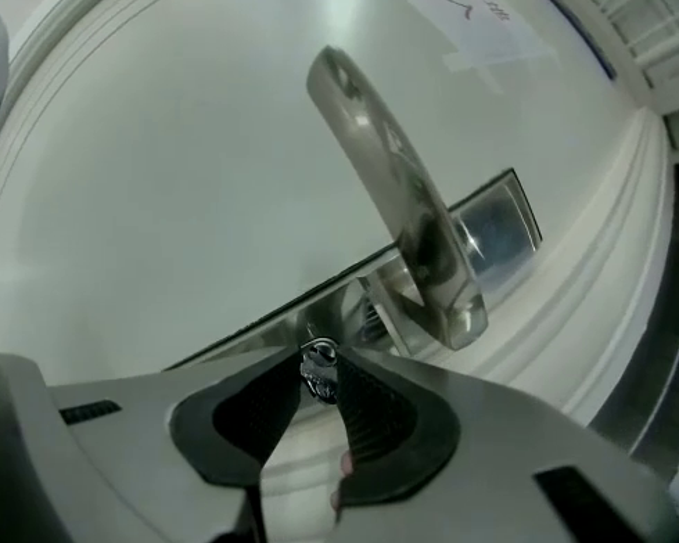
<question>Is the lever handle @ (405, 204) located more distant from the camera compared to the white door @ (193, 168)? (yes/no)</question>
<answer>No</answer>
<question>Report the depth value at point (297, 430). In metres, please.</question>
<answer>Approximately 0.134 m.</answer>
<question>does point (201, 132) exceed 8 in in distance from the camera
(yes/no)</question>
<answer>No</answer>
